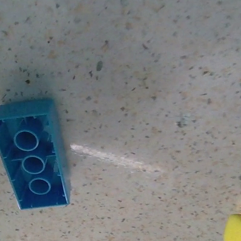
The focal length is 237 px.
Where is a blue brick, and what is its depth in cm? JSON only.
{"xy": [30, 153], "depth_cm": 13.0}
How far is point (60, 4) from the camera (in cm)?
11.5
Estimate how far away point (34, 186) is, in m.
0.142
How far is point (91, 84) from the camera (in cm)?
13.6
